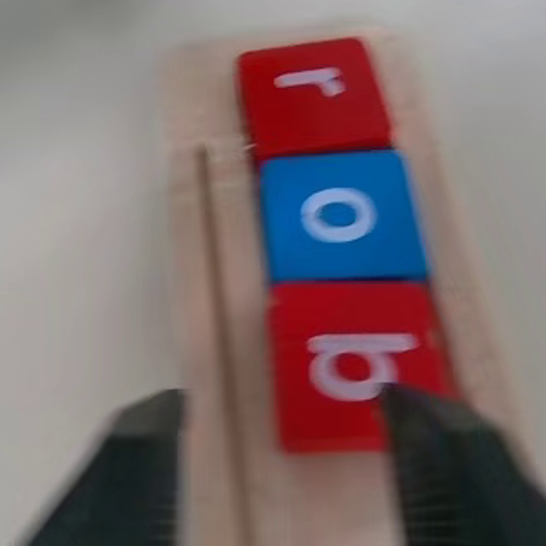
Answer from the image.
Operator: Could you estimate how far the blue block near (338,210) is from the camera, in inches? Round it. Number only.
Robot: 5
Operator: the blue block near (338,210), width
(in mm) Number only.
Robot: 30
